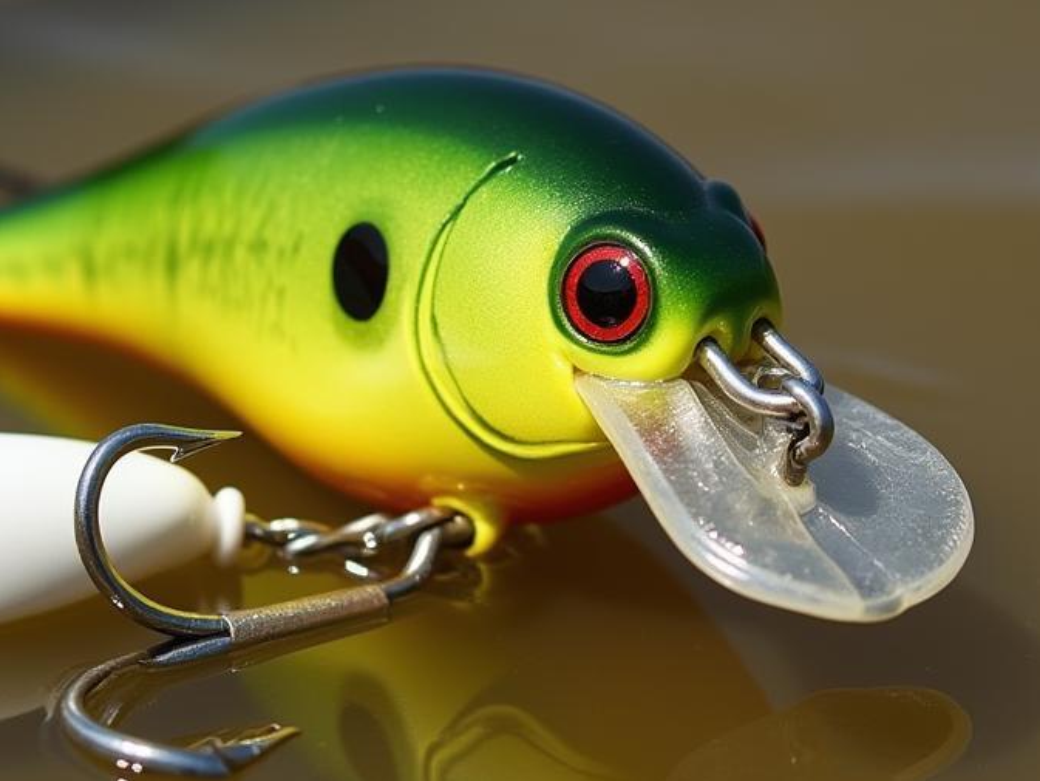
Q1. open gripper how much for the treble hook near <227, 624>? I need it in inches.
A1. Approximately 0.8 inches

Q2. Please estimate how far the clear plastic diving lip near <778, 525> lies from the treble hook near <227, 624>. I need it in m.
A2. Approximately 0.034 metres

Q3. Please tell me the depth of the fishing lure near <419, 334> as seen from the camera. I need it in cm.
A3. Approximately 19.8 centimetres

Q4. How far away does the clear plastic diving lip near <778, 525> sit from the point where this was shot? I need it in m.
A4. Approximately 0.190 metres

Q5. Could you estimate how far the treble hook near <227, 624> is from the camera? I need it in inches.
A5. Approximately 7.8 inches

